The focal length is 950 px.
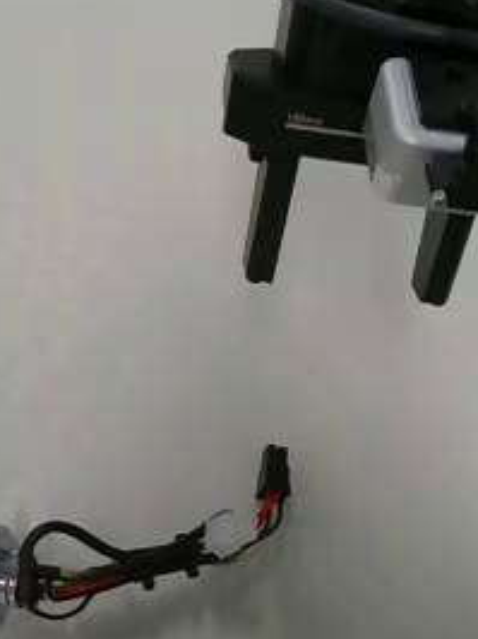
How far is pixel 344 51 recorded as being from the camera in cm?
31.4

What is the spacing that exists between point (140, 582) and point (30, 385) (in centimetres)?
11.6

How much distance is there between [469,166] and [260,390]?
0.822ft

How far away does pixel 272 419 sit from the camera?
0.486m

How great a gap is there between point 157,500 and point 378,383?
141mm

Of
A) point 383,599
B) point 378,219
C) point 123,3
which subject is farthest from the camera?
point 123,3

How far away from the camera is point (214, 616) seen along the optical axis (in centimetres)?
41.7

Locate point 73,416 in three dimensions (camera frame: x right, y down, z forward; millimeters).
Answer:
(-82, 48, 467)

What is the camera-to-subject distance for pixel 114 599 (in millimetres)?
415

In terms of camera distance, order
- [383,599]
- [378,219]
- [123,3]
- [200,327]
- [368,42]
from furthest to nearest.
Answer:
[123,3] > [378,219] > [200,327] > [383,599] > [368,42]

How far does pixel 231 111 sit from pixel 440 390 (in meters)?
0.239

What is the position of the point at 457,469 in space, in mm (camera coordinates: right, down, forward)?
(113, 78, 485)

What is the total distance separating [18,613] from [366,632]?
154mm

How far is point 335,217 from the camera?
22.94 inches

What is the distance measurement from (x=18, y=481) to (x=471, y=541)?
0.221 metres

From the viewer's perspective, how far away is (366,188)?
0.602m

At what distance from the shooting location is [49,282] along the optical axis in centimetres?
51.0

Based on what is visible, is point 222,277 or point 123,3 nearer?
point 222,277

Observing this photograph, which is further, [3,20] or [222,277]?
[3,20]

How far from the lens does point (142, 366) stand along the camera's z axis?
49.1 cm

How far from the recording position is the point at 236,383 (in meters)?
0.496

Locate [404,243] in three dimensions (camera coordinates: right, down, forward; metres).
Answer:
(0.101, -0.046, 0.577)

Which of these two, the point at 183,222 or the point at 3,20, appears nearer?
the point at 183,222
